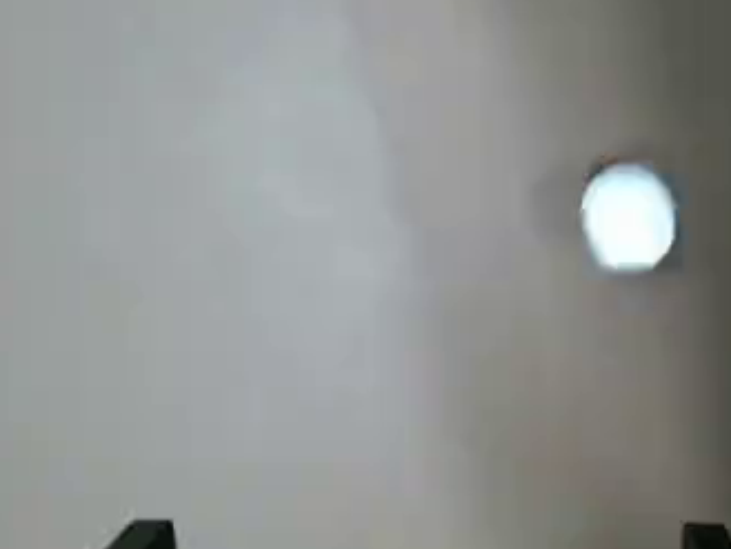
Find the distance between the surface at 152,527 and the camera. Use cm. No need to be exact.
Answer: Around 14 cm.
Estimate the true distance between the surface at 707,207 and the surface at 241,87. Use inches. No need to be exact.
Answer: Best guess: 8 in.
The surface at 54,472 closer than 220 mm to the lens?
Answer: no
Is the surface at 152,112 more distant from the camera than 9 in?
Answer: yes
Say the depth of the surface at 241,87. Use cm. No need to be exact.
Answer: Maybe 38 cm.
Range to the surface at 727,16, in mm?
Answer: Looks like 341 mm.
